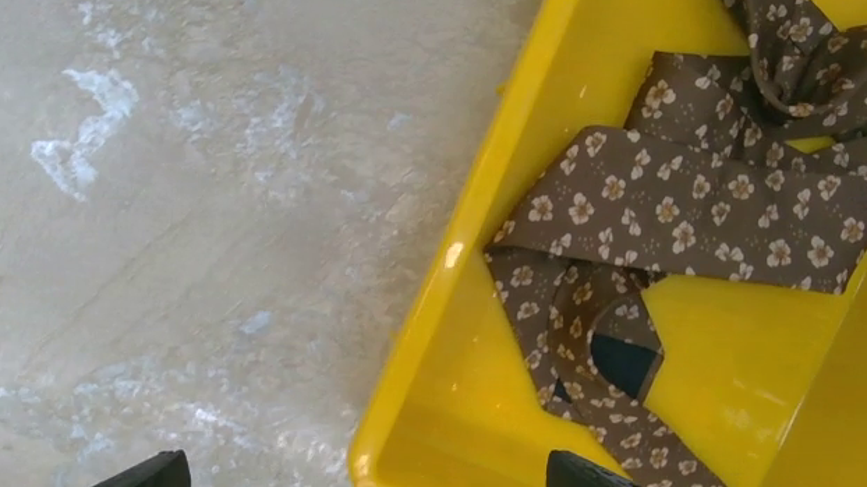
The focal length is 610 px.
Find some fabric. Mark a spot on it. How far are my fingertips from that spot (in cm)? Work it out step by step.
Where the fingertips would meet: pixel (366, 454), depth ≈ 14.6 cm
Fabric: pixel (679, 193), depth ≈ 27.9 cm
Ahead = object depth − fingertip depth = 27.9 − 14.6 = 13.3 cm
Right of the fingertips ≈ 14.3 cm
Down from the fingertips ≈ -8.8 cm
Straight-line distance = √(ahead² + right² + down²) = √(13.3² + 14.3² + (-8.8)²) = 21.4 cm
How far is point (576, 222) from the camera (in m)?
0.279
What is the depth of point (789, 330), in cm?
32.4
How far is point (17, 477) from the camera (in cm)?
29.3
